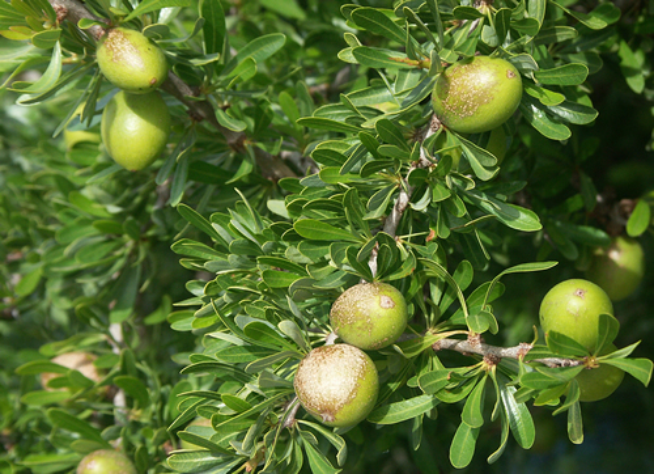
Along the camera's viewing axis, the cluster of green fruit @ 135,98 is 13.3 in out.
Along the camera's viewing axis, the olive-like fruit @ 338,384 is 11.0 in out.
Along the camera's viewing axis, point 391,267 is 12.0 in out.
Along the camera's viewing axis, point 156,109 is 13.4 in out.
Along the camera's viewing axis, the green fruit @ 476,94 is 11.4 in out.
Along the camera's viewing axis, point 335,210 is 12.3 in out.
